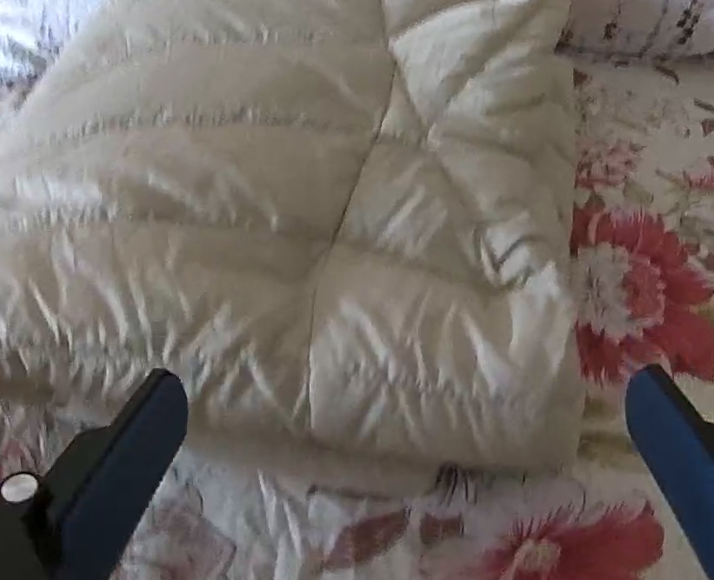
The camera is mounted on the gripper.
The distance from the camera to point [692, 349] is 19.7 cm.
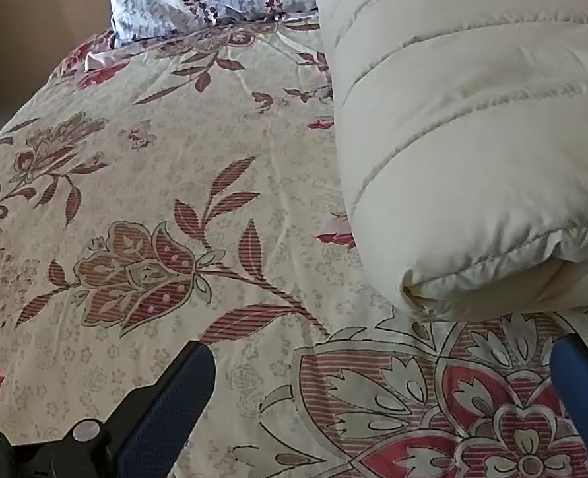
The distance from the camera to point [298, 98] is 28.2 cm.
